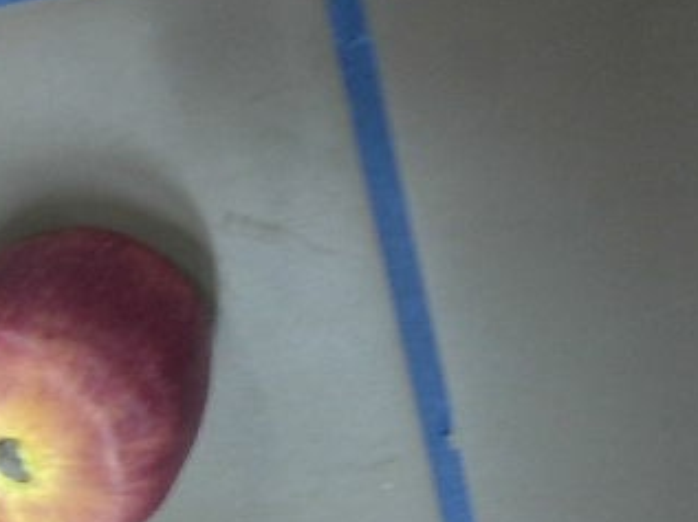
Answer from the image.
From this vantage point, how far off is the spot at (201, 117)?
A: 27 centimetres
B: 124 centimetres
C: 57 centimetres
D: 12 centimetres
A
How far from the camera would you say the spot at (551, 238) is?
A: 28 centimetres
B: 42 centimetres
A
I'd like the distance from the camera to the spot at (172, 351).
A: 25 centimetres
B: 36 centimetres
C: 51 centimetres
A
Distance from camera to the spot at (263, 249): does it exceed 70 centimetres?
A: No
B: Yes
A
Less than 12 centimetres between the lens and the spot at (467, 153)?
A: Yes
B: No
B
